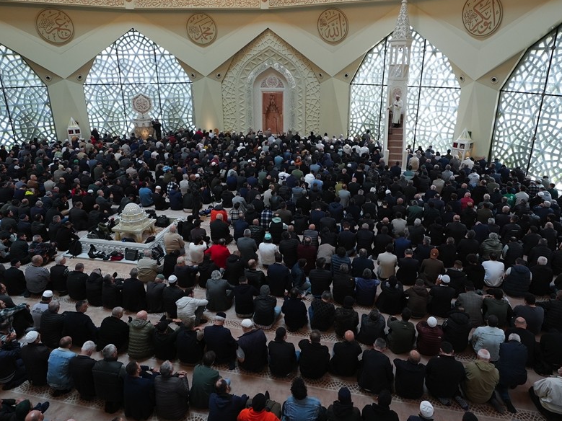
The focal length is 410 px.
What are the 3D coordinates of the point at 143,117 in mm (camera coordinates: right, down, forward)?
(-5860, -3986, 17407)

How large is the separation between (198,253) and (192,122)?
43.4 feet

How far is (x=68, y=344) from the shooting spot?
420 centimetres

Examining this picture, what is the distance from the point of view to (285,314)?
5.22 metres

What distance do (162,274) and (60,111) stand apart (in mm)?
13812

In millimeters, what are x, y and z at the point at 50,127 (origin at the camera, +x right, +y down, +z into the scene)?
(-9450, -3411, 16735)

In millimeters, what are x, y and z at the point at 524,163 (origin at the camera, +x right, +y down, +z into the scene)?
(7291, -1428, 12193)

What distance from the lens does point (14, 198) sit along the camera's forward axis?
912cm

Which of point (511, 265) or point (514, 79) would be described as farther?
point (514, 79)

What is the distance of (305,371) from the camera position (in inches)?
176

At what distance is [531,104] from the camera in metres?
11.8

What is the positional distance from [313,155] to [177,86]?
29.7 ft

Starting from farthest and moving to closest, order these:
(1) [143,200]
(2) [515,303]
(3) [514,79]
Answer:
(3) [514,79]
(1) [143,200]
(2) [515,303]

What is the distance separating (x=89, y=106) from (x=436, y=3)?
46.4 feet

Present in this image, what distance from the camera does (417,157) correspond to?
12601mm

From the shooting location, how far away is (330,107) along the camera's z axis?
694 inches

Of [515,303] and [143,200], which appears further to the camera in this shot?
[143,200]

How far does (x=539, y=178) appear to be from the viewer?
1169cm

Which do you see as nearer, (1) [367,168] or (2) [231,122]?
(1) [367,168]

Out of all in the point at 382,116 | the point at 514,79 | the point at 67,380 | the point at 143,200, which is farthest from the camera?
the point at 382,116

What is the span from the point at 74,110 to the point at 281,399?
16.4 meters

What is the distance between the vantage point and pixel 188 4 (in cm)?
1628

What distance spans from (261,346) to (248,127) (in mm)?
15119
